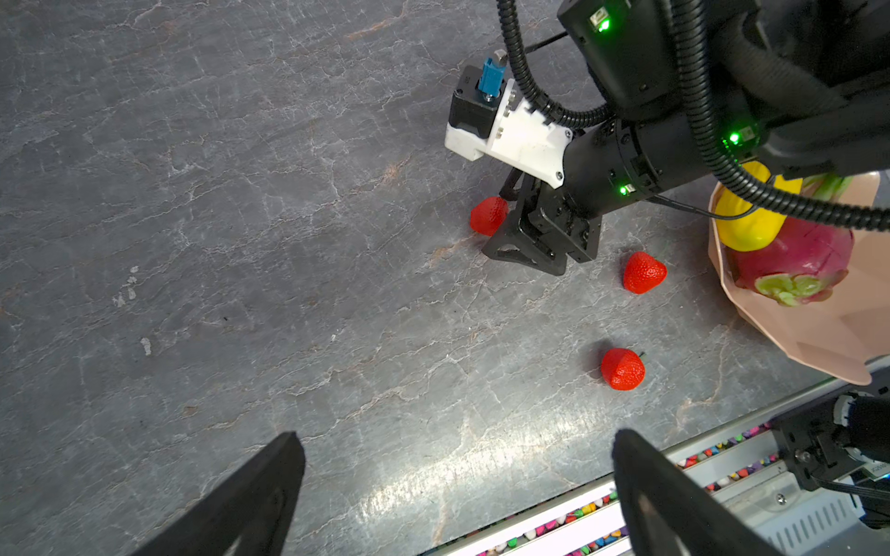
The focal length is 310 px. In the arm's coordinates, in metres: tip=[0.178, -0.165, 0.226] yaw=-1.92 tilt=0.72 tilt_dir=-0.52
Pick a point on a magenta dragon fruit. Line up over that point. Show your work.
Magenta dragon fruit: pixel (793, 260)
Where the gripper would land: (411, 387)
Offset right in the picture ≈ 0.356 m
Offset up in the picture ≈ 0.108 m
Picture right, in the arm's axes = (cos(yaw), sin(yaw)) = (cos(-1.92), sin(-1.92)) = (-0.342, -0.940)
Picture up, in the arm's axes = (-sin(yaw), cos(yaw)) = (0.940, -0.342)
Move = offset right × picture right + offset up × picture up = 0.356 × (-0.342, -0.940) + 0.108 × (0.940, -0.342) = (-0.020, -0.372) m
Target = tip + move = (0.178, -0.165) + (-0.020, -0.372) = (0.158, -0.537) m
Distance to move = √((-0.020)² + (-0.372)²) = 0.373 m
Lined up already (within 0.02 m)? 0.373 ≥ 0.02, so no
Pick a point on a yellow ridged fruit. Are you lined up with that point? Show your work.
Yellow ridged fruit: pixel (749, 225)
Where the gripper would land: (411, 387)
Offset right in the picture ≈ 0.299 m
Offset up in the picture ≈ 0.133 m
Picture right, in the arm's axes = (cos(yaw), sin(yaw)) = (cos(-1.92), sin(-1.92)) = (-0.342, -0.940)
Picture up, in the arm's axes = (-sin(yaw), cos(yaw)) = (0.940, -0.342)
Move = offset right × picture right + offset up × picture up = 0.299 × (-0.342, -0.940) + 0.133 × (0.940, -0.342) = (0.023, -0.327) m
Target = tip + move = (0.178, -0.165) + (0.023, -0.327) = (0.201, -0.492) m
Distance to move = √(0.023² + (-0.327)²) = 0.328 m
Lined up (within 0.02 m)? 0.328 ≥ 0.02, so no
